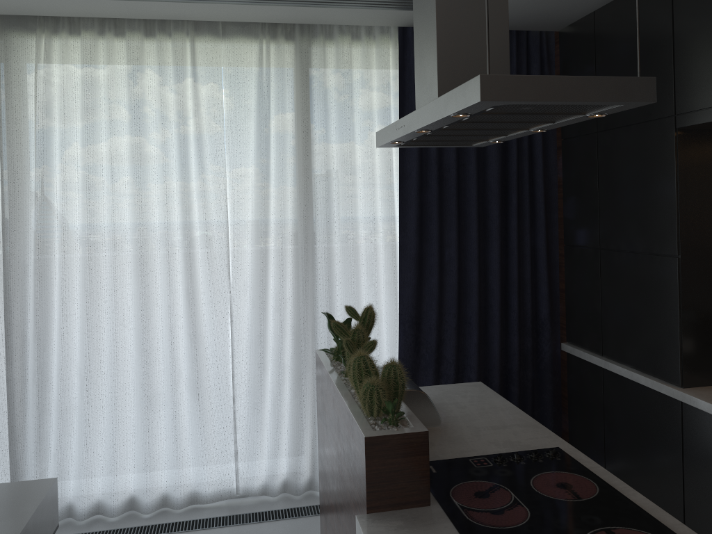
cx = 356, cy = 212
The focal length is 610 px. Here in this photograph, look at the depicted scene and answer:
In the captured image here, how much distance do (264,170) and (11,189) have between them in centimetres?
125

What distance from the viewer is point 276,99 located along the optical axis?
334 cm

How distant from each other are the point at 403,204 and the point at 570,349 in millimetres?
1236

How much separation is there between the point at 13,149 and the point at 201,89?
97 centimetres

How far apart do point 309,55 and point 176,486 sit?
2.39 metres

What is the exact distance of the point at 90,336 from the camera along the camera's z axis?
3.11 m

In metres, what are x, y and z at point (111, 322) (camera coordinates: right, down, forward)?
(-1.26, 0.57, 3.16)

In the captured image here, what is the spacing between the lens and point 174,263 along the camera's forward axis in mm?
3228

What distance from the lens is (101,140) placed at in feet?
10.4

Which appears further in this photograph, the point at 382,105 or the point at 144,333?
the point at 382,105

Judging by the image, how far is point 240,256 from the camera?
10.8ft

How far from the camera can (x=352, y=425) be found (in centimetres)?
179

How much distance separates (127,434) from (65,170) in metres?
1.40

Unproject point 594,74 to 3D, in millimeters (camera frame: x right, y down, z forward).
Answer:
(1234, -714, 3173)

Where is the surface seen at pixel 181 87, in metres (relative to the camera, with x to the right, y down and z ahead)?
(-0.90, -0.65, 3.18)

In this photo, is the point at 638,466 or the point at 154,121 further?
the point at 154,121

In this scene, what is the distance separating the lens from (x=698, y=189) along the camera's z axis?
8.62 feet

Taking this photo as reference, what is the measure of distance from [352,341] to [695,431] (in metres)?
1.55

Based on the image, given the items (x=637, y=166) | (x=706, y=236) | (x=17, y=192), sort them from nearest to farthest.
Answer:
(x=706, y=236) → (x=637, y=166) → (x=17, y=192)

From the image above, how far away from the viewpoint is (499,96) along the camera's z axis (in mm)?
1382

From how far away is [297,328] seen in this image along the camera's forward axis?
3.35 meters

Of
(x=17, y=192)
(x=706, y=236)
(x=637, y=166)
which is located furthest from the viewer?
(x=17, y=192)
